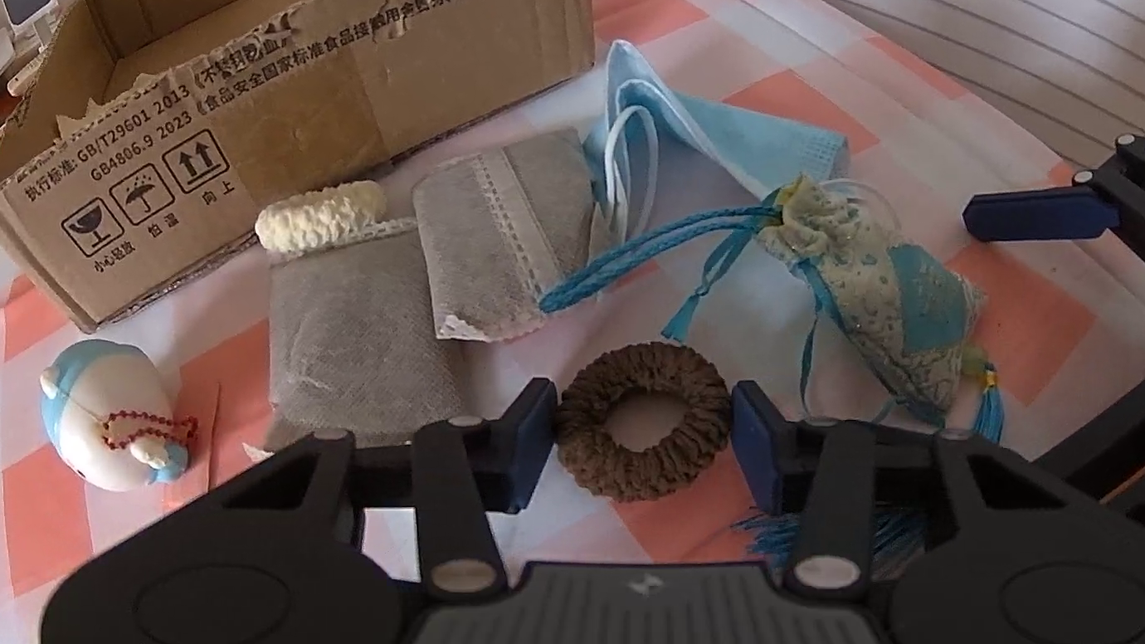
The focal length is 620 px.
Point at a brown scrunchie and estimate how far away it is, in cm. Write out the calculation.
Location: (643, 421)
Edge pixels: (637, 344), (648, 499)
Span in the image = sqrt((648 - 637)^2 + (499 - 344)^2) = 155 px
Physical span ≈ 3.7 cm
Distance from the camera = focal length * physical span / span in the image = 620 * 3.7 / 155 = 14.8 cm
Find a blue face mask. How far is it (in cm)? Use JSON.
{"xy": [719, 122], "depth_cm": 20.9}
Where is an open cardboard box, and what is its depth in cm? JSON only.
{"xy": [321, 22], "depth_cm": 16.7}
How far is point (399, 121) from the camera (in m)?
0.210
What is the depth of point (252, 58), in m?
0.158
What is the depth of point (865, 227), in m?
0.161
